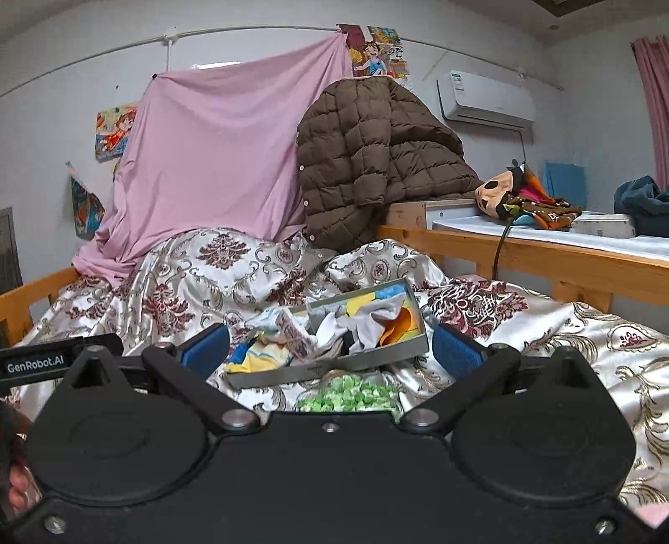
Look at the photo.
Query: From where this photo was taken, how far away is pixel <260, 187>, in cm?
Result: Maybe 145 cm.
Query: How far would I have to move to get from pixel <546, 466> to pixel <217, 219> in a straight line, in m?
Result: It's about 1.49 m.
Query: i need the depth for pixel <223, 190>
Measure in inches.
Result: Estimated at 55 in.
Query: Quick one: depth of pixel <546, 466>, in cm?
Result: Approximately 4 cm.
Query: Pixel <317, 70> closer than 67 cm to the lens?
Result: no
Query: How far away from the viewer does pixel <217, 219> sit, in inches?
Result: The camera is 54 in from pixel <217, 219>.
